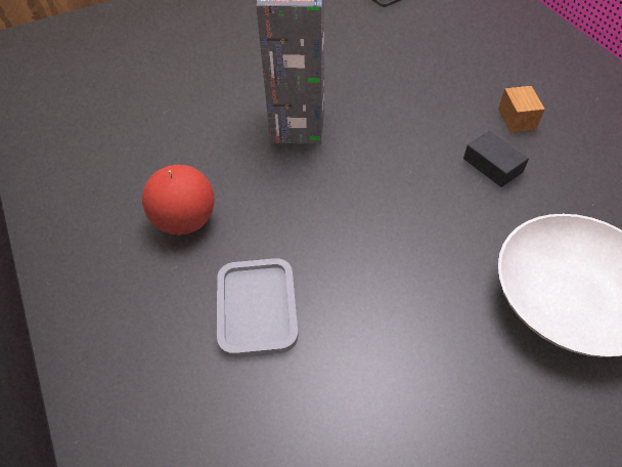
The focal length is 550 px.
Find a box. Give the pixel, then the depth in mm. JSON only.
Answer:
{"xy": [293, 65], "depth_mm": 648}

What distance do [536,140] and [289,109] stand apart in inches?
13.22

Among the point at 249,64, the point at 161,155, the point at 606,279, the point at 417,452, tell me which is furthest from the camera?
the point at 249,64

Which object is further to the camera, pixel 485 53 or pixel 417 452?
pixel 485 53

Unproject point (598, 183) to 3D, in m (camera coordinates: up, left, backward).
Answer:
(0.062, -0.362, -0.698)

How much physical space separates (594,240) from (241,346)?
0.41m

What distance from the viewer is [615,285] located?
23.64 inches

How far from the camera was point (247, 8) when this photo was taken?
3.114 ft

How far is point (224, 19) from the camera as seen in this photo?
3.052ft

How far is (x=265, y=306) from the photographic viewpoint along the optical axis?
1.959 feet

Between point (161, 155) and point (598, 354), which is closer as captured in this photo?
point (598, 354)

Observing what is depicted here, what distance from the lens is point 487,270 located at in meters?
0.62

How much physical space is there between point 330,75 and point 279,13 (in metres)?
0.25

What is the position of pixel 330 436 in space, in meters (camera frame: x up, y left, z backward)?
(-0.191, -0.019, -0.516)

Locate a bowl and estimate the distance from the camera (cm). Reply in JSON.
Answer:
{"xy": [572, 283], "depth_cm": 60.8}

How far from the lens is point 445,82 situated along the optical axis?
822 millimetres

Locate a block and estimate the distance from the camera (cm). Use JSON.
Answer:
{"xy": [521, 109], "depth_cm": 73.1}

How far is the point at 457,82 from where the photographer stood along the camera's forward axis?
822 mm

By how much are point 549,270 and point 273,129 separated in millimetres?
381

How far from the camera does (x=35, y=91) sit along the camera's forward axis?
82.7 cm
